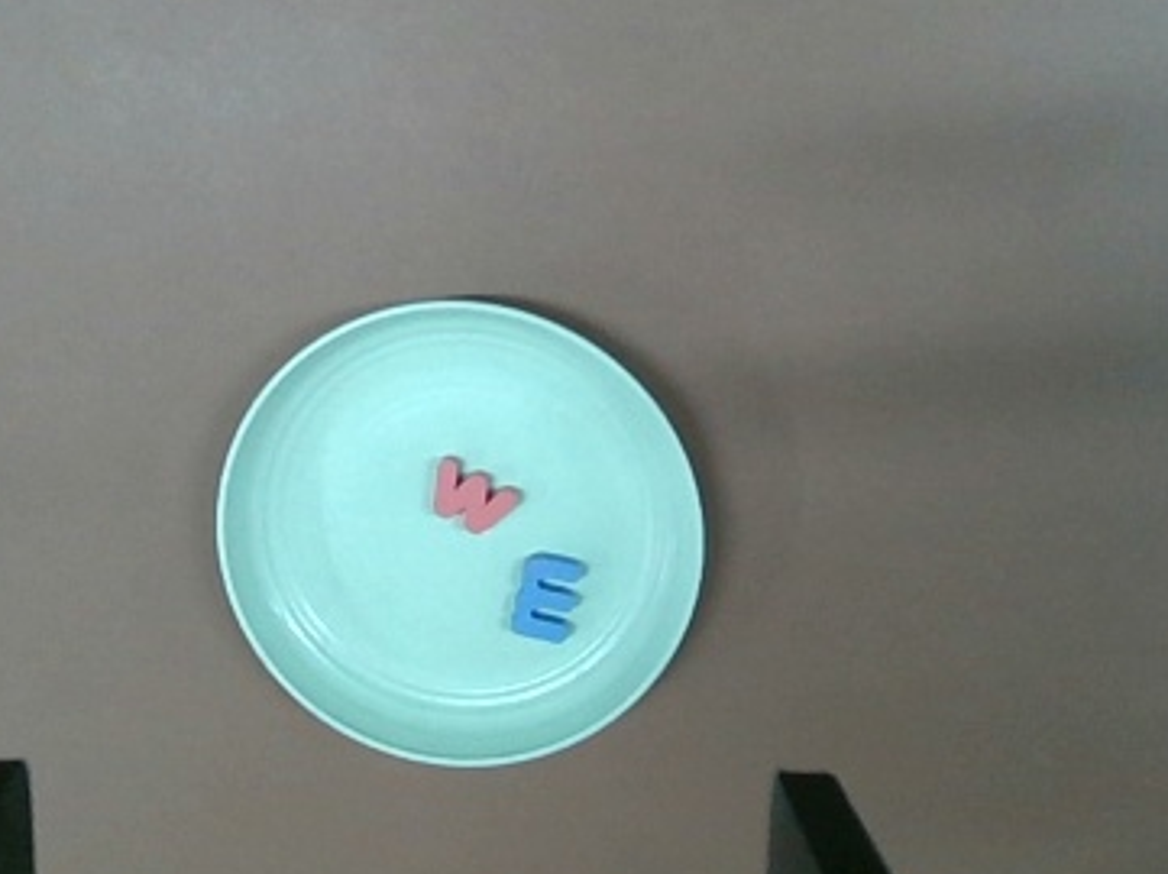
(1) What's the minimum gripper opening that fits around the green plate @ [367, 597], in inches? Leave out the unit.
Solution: 7.8
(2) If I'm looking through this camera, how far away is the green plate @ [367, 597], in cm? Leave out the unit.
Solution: 54.4
